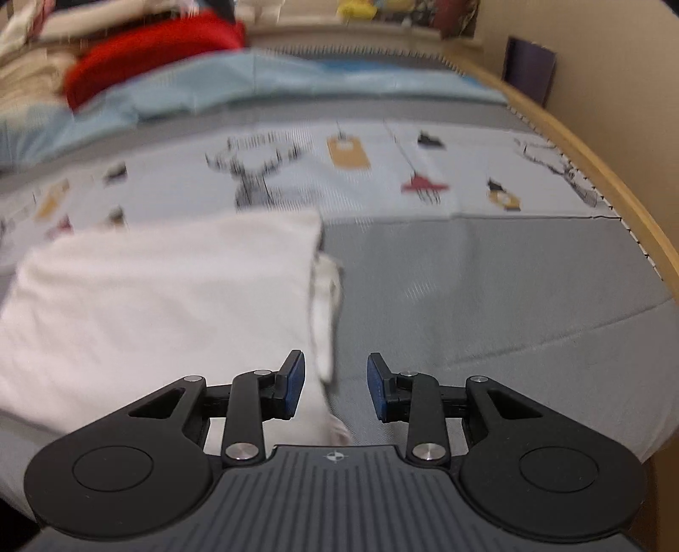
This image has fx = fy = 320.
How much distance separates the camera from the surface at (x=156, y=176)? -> 471 mm
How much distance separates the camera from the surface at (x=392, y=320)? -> 301 mm
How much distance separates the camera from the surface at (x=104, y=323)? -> 279 mm
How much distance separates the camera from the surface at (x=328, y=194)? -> 425 mm
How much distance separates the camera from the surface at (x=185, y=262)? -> 337 mm
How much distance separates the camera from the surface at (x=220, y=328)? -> 281 mm
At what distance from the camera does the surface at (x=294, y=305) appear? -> 297 mm
